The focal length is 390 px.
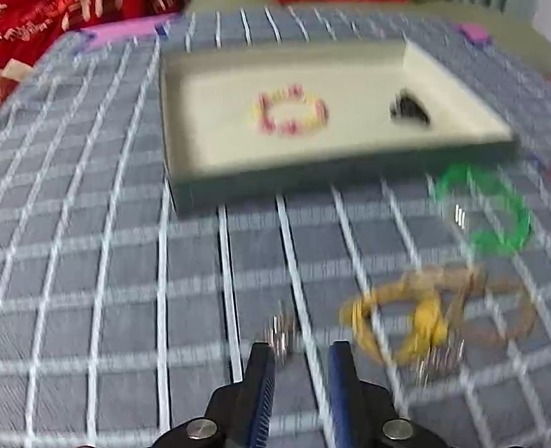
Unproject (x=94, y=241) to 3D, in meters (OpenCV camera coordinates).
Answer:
(-0.120, 0.010, 0.241)

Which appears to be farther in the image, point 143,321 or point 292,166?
point 292,166

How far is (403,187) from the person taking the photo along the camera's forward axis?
0.28 meters

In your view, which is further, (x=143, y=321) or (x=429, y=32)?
(x=429, y=32)

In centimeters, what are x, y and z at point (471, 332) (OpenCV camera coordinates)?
(11.2, 6.1, 19.8)

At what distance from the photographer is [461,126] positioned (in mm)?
347

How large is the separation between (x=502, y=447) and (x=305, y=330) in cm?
12.5

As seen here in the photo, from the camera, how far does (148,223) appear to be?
9.90 inches

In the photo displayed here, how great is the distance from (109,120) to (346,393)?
0.34 metres

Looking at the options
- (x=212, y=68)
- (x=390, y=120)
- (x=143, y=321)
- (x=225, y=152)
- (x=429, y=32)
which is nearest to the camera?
(x=143, y=321)

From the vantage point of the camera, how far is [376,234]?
248 millimetres

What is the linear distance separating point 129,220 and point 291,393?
0.16 meters

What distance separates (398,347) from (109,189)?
0.23 metres

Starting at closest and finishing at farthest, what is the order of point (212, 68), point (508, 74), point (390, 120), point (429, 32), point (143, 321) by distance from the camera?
point (143, 321) < point (390, 120) < point (212, 68) < point (508, 74) < point (429, 32)

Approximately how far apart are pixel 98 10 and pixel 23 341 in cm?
90.3

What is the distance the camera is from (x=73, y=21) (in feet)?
2.64

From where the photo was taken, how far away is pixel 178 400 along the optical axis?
17.4 centimetres

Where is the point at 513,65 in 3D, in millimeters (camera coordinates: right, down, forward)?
(364, -256, 495)

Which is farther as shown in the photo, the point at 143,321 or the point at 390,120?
the point at 390,120

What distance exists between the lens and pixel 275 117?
1.085ft

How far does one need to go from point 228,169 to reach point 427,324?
0.15 m

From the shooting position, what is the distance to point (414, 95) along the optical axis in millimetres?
384

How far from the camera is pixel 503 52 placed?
53.1cm
